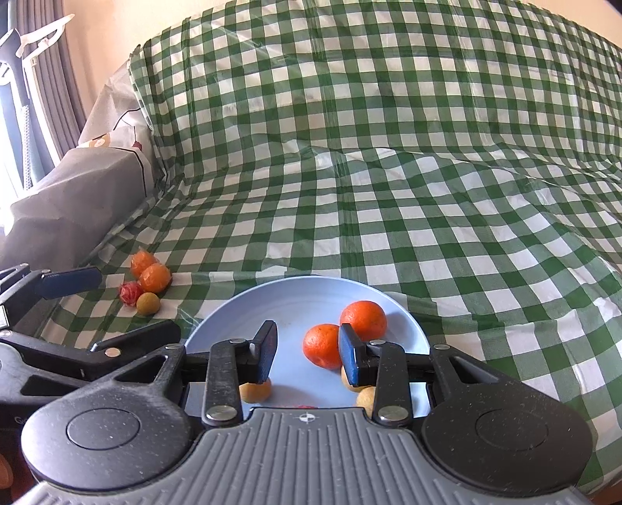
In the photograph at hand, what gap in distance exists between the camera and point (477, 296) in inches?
10.35

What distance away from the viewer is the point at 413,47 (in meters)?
0.47

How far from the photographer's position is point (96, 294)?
0.35 meters

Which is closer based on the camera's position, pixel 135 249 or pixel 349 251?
pixel 349 251

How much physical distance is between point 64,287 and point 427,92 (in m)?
0.67

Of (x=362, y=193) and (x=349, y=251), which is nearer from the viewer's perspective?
(x=349, y=251)

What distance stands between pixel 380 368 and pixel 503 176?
0.47 m

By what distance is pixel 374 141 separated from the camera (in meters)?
0.55

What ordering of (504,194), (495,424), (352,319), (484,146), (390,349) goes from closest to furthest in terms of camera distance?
(495,424)
(390,349)
(352,319)
(504,194)
(484,146)

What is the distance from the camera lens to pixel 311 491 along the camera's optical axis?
0.115 feet

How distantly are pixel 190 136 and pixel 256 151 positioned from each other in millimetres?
170

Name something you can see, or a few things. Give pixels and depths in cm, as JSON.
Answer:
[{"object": "red fruit", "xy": [130, 293], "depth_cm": 31.0}, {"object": "cloth", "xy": [389, 155], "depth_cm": 49.9}, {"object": "plate", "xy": [296, 299], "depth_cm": 28.2}, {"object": "yellow fruit", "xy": [148, 304], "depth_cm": 29.9}]

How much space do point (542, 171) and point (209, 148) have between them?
2.336ft

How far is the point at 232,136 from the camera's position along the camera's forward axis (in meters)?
0.58

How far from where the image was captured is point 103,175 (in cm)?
40.5

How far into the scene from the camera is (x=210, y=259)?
1.251ft

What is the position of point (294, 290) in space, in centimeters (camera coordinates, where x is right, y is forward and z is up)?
(-1.3, 28.3, -3.0)

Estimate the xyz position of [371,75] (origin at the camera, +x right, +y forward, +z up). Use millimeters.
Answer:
(133, 509, 385)
